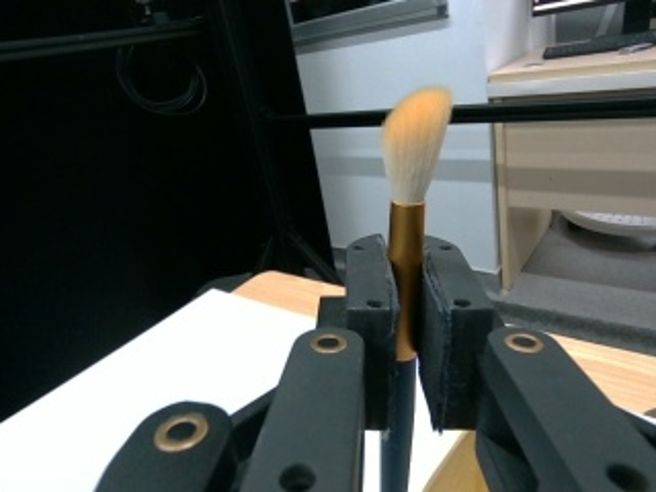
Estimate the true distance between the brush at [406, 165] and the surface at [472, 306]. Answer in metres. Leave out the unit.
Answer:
0.031
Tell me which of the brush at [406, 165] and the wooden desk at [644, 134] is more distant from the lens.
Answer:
wooden desk
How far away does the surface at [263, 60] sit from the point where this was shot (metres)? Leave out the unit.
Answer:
1.448
